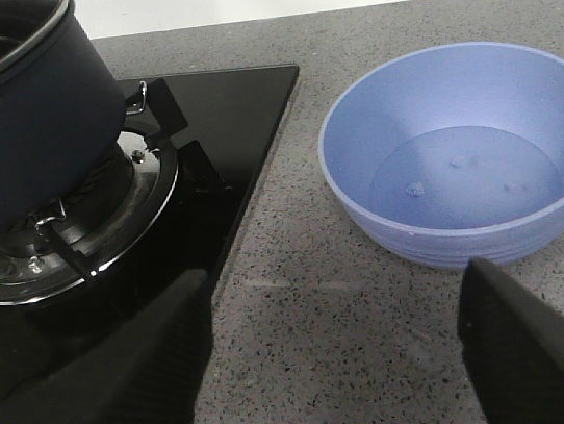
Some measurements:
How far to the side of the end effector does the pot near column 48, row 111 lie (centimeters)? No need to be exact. The TCP must translate sideways to align with the pot near column 48, row 111, by 16 centimeters left.
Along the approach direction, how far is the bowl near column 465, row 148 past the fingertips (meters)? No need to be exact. The axial distance from the jaws to the bowl near column 465, row 148 is 0.21 meters.
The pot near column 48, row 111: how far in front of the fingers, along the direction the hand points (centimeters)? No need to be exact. Projected onto the approach axis, the distance from the fingertips to the pot near column 48, row 111 comes to 19 centimeters.
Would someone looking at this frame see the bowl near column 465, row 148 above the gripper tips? Yes.
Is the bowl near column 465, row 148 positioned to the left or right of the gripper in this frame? To line up with the bowl near column 465, row 148, the gripper must shift right.
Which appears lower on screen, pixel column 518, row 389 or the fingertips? In the picture, pixel column 518, row 389 appears lower than the fingertips.
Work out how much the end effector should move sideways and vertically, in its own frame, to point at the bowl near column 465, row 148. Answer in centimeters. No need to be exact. Aligning the claw with the bowl near column 465, row 148 in the gripper's own frame takes 9 centimeters right and 4 centimeters down.
